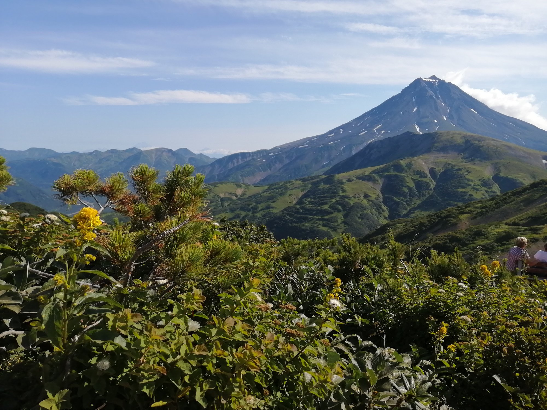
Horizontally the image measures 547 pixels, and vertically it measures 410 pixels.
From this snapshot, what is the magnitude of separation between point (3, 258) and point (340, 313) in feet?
13.0

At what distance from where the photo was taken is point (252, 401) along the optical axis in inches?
84.6

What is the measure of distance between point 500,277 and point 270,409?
20.6 feet

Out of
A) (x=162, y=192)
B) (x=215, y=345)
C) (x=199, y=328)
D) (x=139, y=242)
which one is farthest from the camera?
(x=162, y=192)

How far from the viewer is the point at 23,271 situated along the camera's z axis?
2.98 meters

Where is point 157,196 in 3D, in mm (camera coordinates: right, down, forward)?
(-1461, -109, 4270)

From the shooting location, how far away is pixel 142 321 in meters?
2.39

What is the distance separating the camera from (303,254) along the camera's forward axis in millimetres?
7367

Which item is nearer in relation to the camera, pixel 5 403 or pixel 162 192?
pixel 5 403

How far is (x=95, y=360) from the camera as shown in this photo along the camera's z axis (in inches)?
83.5

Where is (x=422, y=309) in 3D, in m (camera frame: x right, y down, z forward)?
(2.00, 1.39, 4.52)

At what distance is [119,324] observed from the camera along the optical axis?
206 centimetres

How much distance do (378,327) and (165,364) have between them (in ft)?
11.0

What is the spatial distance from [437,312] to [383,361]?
211cm

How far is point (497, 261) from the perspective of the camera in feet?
21.7

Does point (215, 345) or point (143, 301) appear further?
point (143, 301)

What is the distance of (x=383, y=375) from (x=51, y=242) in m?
3.71

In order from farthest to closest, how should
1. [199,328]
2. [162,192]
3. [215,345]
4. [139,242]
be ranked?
[162,192] → [139,242] → [199,328] → [215,345]

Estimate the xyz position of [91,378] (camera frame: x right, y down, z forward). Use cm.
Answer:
(-106, 102, 198)

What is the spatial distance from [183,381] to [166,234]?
5.01 ft

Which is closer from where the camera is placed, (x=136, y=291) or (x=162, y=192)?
(x=136, y=291)

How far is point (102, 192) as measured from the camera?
185 inches

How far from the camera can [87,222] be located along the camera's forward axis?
2.16 m
